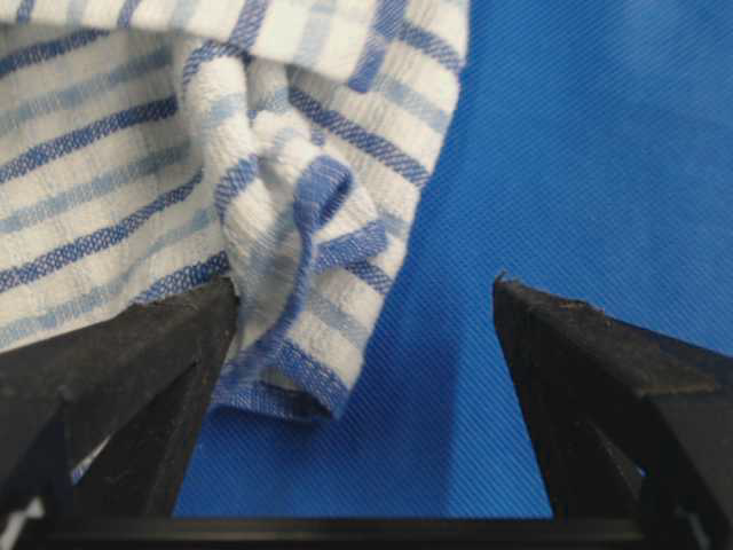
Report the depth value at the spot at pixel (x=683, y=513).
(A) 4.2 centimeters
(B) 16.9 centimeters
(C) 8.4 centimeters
(C) 8.4 centimeters
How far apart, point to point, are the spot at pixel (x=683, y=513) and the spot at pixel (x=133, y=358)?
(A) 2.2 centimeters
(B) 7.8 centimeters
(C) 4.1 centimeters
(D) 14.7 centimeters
(B) 7.8 centimeters
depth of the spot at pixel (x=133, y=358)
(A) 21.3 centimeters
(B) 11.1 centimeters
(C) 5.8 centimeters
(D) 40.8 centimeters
(B) 11.1 centimeters
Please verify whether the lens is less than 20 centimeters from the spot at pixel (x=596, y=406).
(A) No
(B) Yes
(B) Yes
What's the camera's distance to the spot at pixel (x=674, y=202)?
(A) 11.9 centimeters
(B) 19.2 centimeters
(B) 19.2 centimeters
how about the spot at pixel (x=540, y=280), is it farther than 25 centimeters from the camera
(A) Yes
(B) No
(B) No
